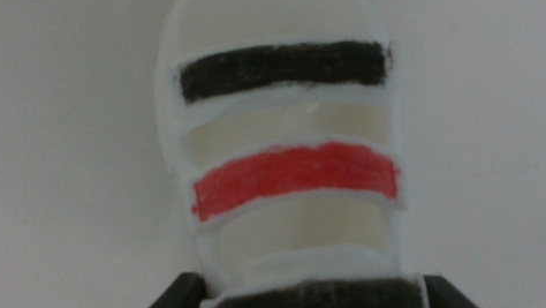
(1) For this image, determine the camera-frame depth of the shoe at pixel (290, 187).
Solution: The estimated depth of the shoe at pixel (290, 187) from the camera is 3.6 inches.
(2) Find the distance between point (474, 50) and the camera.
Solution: Point (474, 50) appears at a camera distance of 5.2 inches.
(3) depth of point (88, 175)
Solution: The camera is separated from point (88, 175) by 5.2 inches.
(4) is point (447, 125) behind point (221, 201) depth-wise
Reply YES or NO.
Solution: YES.
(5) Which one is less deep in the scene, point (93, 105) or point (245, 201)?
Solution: Between point (93, 105) and point (245, 201), the one more in the foreground is point (245, 201).
